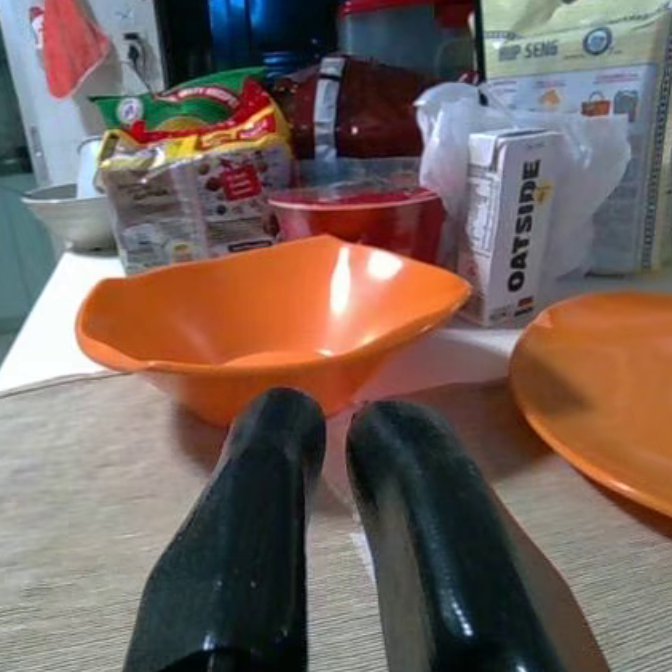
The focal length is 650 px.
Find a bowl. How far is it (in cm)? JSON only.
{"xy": [262, 321], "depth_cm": 40.3}
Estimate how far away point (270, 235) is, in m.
0.490
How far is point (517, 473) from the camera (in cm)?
26.6
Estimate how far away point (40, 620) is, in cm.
21.3
